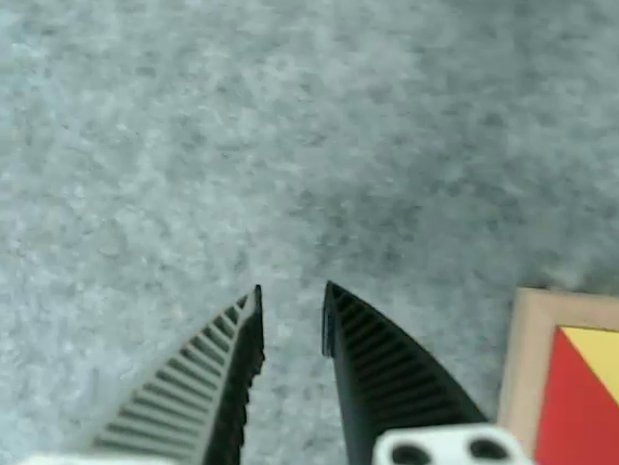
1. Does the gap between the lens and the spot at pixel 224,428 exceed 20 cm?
no
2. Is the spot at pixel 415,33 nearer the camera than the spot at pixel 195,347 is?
no
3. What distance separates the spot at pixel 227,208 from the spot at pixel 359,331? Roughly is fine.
7 cm
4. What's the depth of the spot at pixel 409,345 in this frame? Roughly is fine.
10 cm
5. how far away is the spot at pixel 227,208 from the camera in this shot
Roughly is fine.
16 cm
